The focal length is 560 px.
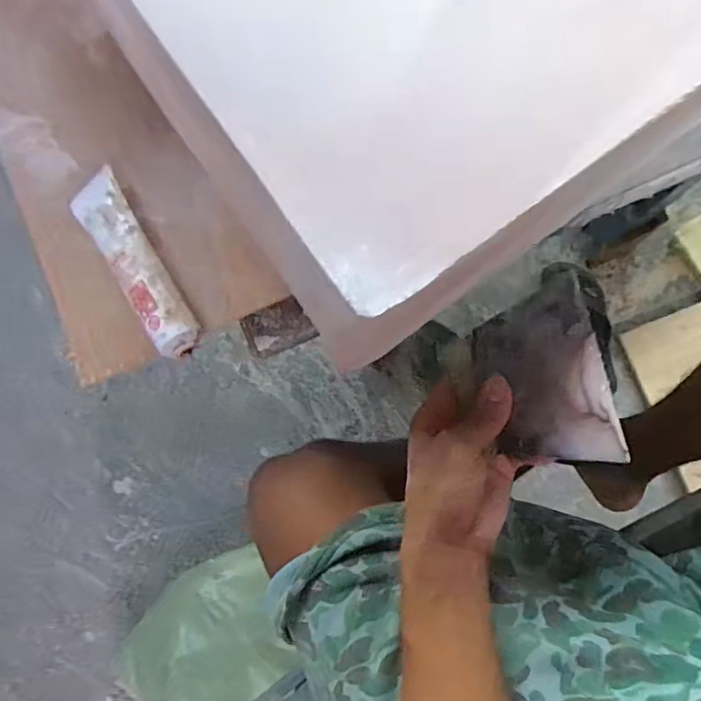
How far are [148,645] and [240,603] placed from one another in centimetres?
20.1

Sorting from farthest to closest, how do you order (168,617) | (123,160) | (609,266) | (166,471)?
(166,471) → (609,266) → (168,617) → (123,160)

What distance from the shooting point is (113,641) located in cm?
138.2

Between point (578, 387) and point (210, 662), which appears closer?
point (578, 387)

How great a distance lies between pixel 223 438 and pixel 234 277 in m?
0.833

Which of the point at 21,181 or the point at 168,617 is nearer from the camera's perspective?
the point at 21,181

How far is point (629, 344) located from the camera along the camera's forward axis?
41.52 inches

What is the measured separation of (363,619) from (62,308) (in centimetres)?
34.5

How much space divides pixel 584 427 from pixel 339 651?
0.236 m

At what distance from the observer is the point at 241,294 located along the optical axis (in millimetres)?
465

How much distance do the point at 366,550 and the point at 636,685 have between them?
19.9 centimetres

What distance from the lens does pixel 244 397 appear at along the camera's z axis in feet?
4.038

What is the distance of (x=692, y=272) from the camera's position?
3.532 feet

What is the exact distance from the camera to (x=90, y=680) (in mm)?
1388

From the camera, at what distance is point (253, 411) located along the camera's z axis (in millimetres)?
1241

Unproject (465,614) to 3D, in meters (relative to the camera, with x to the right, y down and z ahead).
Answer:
(0.072, 0.167, 0.342)

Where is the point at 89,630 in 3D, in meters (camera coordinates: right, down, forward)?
(-0.658, 0.707, 1.369)

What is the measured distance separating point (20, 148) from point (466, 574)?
1.605ft

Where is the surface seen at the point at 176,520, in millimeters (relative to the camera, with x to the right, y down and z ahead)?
(-390, 383, 1235)

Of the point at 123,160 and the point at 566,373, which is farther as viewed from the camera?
the point at 123,160

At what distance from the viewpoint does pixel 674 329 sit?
1.016 metres

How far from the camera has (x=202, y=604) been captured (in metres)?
0.959

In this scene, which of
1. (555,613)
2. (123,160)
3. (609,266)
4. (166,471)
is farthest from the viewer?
(166,471)
